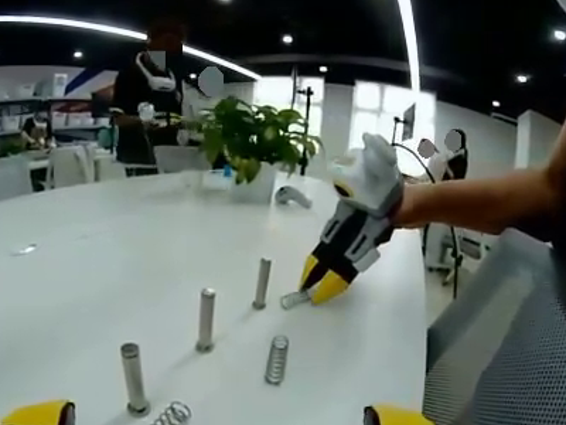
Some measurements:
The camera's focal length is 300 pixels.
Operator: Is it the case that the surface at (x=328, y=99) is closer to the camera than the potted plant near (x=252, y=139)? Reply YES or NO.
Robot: NO
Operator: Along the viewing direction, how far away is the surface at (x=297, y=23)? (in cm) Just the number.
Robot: 378.1
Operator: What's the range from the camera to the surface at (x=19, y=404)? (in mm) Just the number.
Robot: 116
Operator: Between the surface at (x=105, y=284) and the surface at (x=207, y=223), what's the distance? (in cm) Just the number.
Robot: 33.4
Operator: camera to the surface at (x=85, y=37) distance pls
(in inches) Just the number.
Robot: 132.4
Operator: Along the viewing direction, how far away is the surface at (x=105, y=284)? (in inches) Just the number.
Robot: 12.3
